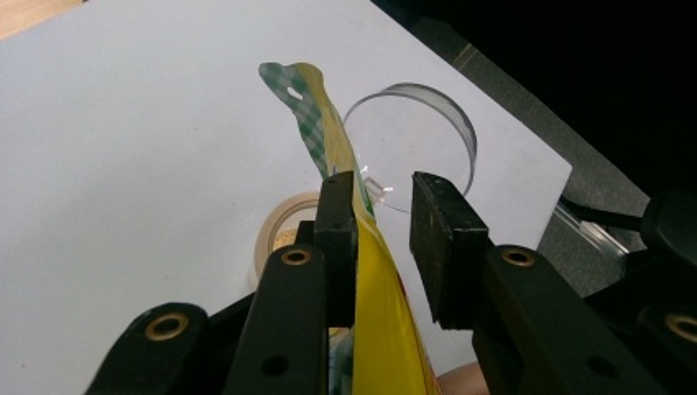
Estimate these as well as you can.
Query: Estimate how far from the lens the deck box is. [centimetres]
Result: I can't find the deck box in this picture.
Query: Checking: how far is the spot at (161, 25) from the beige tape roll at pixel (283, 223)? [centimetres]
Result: approximately 26.9 cm
